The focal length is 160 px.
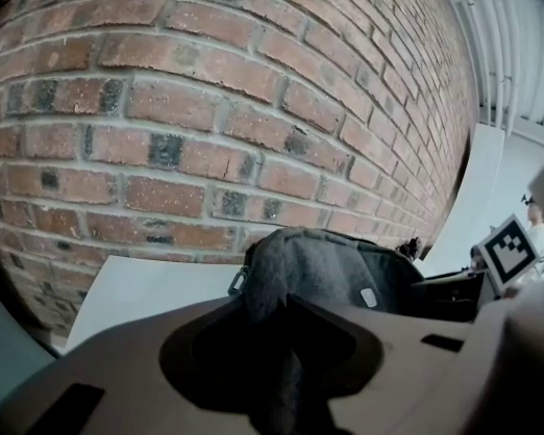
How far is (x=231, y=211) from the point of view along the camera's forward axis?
0.769 ft

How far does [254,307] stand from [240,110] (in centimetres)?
21.3

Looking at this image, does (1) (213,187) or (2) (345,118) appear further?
(2) (345,118)

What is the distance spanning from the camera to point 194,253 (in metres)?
0.24

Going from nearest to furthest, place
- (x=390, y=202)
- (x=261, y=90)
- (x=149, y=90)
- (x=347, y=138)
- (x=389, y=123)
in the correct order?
1. (x=149, y=90)
2. (x=261, y=90)
3. (x=347, y=138)
4. (x=389, y=123)
5. (x=390, y=202)

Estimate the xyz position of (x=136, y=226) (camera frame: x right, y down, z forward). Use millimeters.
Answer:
(-194, 13, 182)

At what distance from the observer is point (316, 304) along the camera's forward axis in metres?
0.08

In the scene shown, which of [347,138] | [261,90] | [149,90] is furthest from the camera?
[347,138]

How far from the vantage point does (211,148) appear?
0.18m

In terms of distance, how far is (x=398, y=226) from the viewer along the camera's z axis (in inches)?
21.23

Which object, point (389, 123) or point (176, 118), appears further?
point (389, 123)

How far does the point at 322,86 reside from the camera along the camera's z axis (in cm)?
19.7

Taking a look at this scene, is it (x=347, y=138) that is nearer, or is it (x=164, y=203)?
(x=164, y=203)

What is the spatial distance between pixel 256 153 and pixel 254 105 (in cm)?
6.5

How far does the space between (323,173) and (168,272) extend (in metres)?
0.31

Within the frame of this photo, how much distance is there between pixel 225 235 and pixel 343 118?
0.938 feet

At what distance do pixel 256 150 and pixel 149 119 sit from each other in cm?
14.3

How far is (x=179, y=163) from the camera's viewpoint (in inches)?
6.92

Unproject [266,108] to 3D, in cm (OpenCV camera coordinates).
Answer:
(-0.7, -14.6, 18.6)

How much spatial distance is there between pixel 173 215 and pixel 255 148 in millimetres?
150

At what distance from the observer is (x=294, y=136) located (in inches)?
8.65

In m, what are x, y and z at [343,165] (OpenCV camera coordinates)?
(0.138, -0.100, 0.283)

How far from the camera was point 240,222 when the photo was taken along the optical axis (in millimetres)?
249
